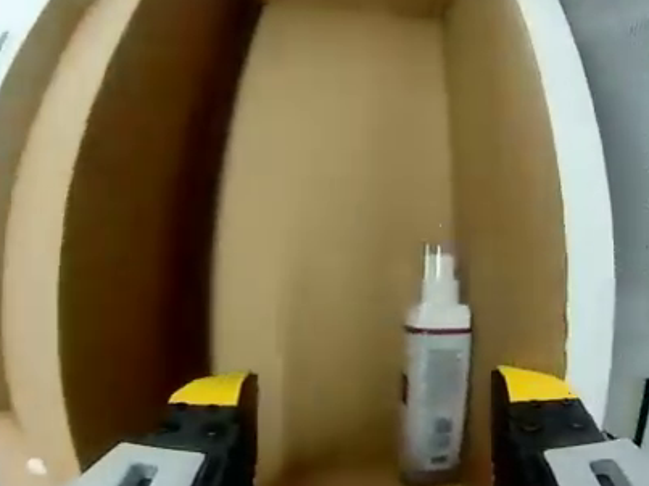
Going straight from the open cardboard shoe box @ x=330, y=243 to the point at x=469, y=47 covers 12.8 centimeters.
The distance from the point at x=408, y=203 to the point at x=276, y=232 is 7.0 centimeters.
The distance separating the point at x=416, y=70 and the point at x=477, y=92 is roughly 5.9 centimeters.
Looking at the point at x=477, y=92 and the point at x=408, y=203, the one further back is the point at x=408, y=203.
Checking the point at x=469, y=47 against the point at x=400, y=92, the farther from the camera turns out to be the point at x=400, y=92.
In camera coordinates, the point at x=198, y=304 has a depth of 16.4 centimeters.
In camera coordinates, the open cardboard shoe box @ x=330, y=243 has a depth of 17.0 centimeters.
